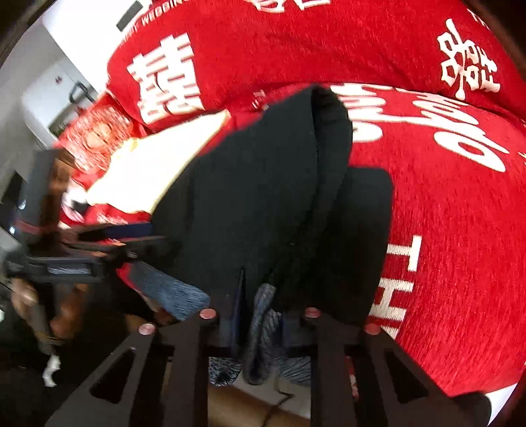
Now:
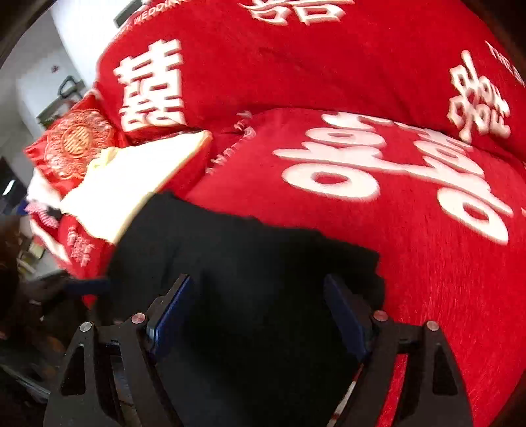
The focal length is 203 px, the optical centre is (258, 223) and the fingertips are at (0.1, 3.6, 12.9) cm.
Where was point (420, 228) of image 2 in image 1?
[420, 157]
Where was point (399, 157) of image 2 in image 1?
[399, 112]
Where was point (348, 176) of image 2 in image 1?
[356, 127]
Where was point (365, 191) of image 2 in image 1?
[371, 136]
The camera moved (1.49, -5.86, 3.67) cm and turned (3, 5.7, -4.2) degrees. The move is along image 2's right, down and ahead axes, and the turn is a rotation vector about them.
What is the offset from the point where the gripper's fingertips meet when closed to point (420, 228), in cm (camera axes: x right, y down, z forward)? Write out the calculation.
In image 1: (420, 157)
Lens distortion: too large to triangulate
Depth ≈ 15.5 cm
Right of the camera ≈ 16.2 cm
Down from the camera ≈ 0.4 cm
From the fingertips = (right, down, depth) − fingertips = (16.2, 0.4, 15.5) − (0.1, 3.6, 12.9) = (16.1, -3.2, 2.6) cm
Between the fingers? no
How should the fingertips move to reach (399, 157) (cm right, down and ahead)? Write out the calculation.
In image 1: (399, 112)
Lens distortion: too large to triangulate
Depth ≈ 23.3 cm
Right of the camera ≈ 20.6 cm
Down from the camera ≈ -9.8 cm
From the fingertips = (right, down, depth) − fingertips = (20.6, -9.8, 23.3) − (0.1, 3.6, 12.9) = (20.5, -13.4, 10.4) cm
Between the fingers? no
